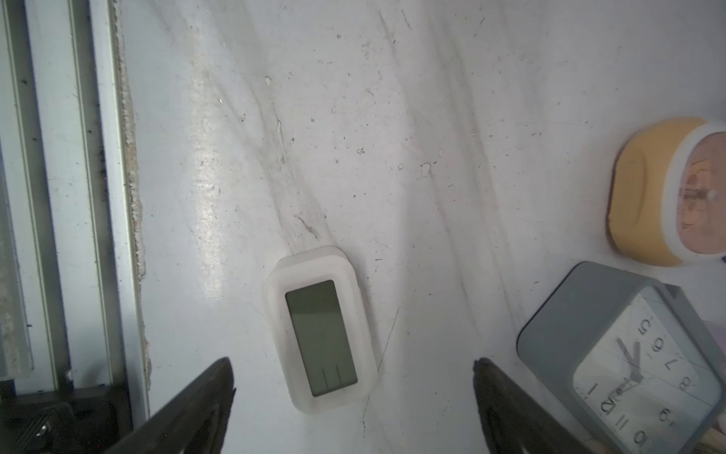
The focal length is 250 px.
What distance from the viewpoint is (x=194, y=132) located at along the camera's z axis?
0.149 m

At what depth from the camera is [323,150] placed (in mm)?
164

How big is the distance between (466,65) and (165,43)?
18.7cm

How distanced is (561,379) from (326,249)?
0.183 meters

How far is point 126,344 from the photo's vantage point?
0.508 feet

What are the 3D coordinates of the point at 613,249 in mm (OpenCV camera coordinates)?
(223, 18, 217)

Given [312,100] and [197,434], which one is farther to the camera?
[312,100]

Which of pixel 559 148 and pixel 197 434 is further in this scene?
pixel 559 148

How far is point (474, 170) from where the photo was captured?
18.5 centimetres

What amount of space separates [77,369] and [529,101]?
34.1 cm

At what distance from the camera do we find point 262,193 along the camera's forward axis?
160 mm

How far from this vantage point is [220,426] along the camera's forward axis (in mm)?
85

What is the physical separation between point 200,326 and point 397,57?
0.673ft

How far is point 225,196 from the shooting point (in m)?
0.156

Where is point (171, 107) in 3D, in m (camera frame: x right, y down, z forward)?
(-0.104, -0.064, 0.145)

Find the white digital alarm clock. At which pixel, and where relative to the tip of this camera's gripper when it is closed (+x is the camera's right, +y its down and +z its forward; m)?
[320,333], offset (-0.020, 0.006, 0.050)

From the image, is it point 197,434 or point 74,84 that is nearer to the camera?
point 197,434

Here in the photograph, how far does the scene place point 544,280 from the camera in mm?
208
